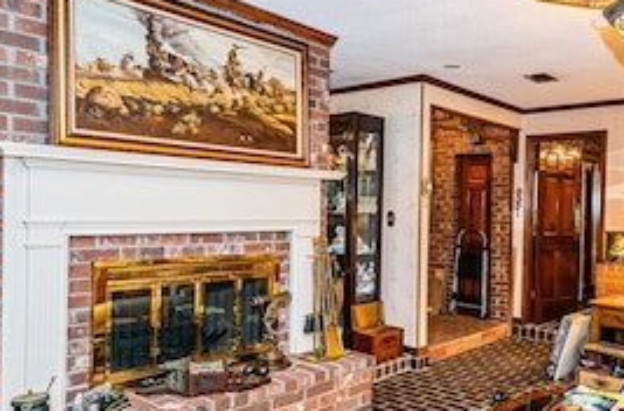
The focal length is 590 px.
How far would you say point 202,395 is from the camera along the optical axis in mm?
3048

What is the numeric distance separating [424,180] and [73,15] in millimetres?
3067

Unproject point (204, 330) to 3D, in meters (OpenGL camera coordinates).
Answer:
(-0.58, -0.73, -3.50)

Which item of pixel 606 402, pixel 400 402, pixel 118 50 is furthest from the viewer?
pixel 400 402

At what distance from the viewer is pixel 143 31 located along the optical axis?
10.6 ft

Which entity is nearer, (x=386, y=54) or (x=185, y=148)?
(x=185, y=148)

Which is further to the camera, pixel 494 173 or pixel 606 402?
pixel 494 173

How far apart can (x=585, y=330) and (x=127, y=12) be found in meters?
3.16

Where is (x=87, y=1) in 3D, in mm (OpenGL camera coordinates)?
(-971, 904, -3075)

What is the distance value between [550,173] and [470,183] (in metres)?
0.95

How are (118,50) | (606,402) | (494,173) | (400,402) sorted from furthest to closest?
(494,173) > (400,402) > (118,50) > (606,402)

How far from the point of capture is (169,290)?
337cm

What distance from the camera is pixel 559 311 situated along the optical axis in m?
6.45

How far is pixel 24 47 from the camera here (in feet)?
9.61

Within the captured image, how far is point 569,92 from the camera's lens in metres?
5.47

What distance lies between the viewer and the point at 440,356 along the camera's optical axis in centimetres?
539

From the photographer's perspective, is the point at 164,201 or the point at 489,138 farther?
the point at 489,138

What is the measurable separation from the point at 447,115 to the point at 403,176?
3.16 feet

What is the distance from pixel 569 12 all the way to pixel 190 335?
2837 mm

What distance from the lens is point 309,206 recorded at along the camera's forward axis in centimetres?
393

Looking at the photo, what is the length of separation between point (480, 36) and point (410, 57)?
0.74 m

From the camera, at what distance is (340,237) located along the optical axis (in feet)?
17.5

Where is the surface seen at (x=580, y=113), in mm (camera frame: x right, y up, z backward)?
(2900, 984, -6074)
